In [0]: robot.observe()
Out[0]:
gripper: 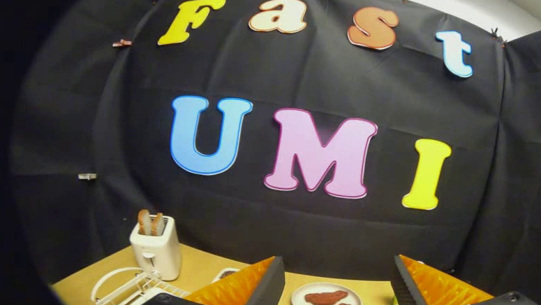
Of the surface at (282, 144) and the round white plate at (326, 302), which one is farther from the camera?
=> The surface at (282, 144) lies farther out.
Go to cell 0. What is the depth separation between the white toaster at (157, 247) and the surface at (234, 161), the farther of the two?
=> Around 28.0cm, I think.
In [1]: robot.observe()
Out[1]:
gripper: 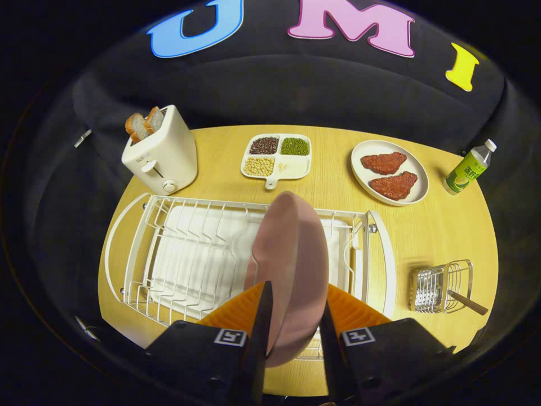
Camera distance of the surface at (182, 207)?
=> It's 35.6cm away.
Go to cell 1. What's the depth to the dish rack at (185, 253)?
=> Close to 31.3cm.
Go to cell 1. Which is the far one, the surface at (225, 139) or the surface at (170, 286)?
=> The more distant is the surface at (225, 139).
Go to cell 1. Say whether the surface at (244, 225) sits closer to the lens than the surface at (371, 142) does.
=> Yep
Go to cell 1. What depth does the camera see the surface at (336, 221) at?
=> It's about 31.3cm away.
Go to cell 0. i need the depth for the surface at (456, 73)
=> Somewhere near 65.9cm.
